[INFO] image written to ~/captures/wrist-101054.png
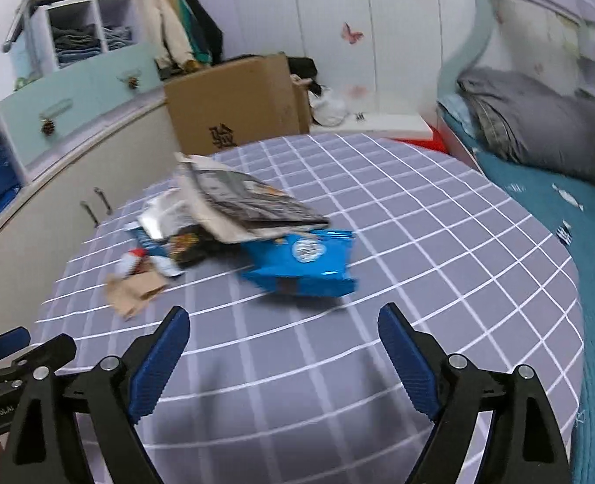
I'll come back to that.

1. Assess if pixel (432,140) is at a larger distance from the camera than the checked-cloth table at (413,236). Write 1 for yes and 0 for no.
1
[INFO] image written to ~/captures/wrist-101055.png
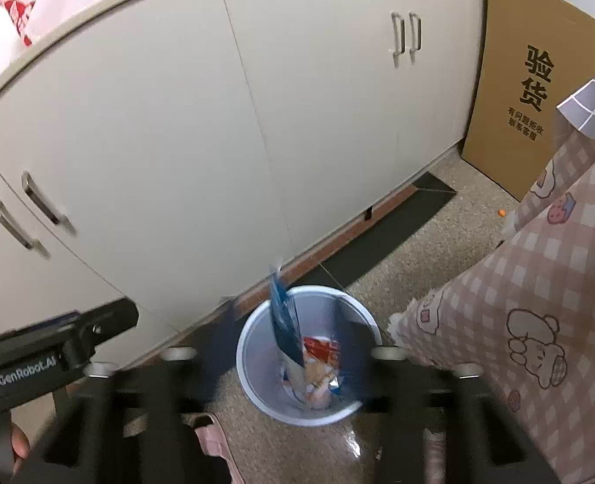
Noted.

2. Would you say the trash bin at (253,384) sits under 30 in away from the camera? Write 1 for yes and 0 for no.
1
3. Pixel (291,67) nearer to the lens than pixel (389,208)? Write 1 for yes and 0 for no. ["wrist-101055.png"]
1
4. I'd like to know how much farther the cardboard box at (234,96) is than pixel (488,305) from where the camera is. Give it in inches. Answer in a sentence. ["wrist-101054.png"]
The depth offset of the cardboard box at (234,96) relative to pixel (488,305) is 27.5 in.
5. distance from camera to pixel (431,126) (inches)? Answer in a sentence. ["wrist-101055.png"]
Pixel (431,126) appears at a camera distance of 28.5 in.
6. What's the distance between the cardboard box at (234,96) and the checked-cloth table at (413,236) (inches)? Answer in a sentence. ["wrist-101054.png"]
The distance separating the cardboard box at (234,96) and the checked-cloth table at (413,236) is roughly 34.7 in.
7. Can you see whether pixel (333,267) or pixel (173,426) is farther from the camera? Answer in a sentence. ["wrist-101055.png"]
Between pixel (173,426) and pixel (333,267), the one that lies farther from the camera is pixel (333,267).
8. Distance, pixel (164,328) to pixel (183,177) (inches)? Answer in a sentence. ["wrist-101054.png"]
A straight line from pixel (164,328) to pixel (183,177) would be 6.5 in long.
